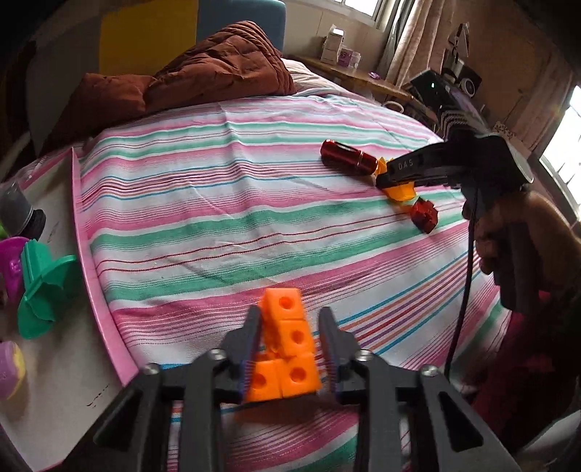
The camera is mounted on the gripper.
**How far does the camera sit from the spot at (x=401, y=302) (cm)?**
16.0 cm

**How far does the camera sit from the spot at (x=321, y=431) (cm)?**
9.6 cm

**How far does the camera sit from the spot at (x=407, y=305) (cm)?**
15.9 cm

